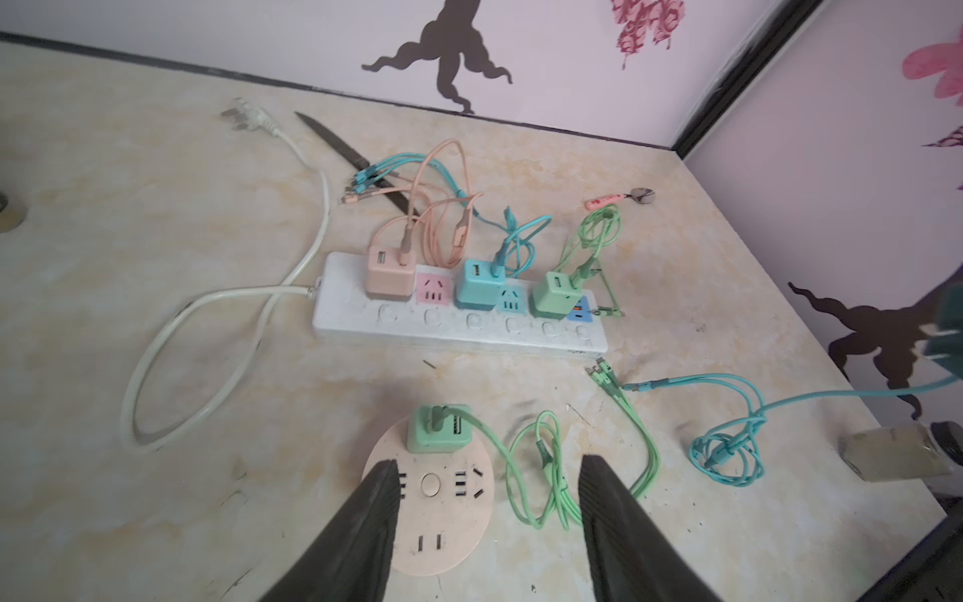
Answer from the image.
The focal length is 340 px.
How far left/right must the TCP travel to sit in line with the mint green plug near (439,433) (millimetres)?
Answer: 31 left
From the fingertips, how far forward (along the gripper axis) is the mint green plug near (439,433) (millimetres)? Digits only.
Answer: 98
If the end effector travels 400 millimetres straight along where it's pointed, does it stop short of the power strip near (423,320)? (yes/no)
Answer: No
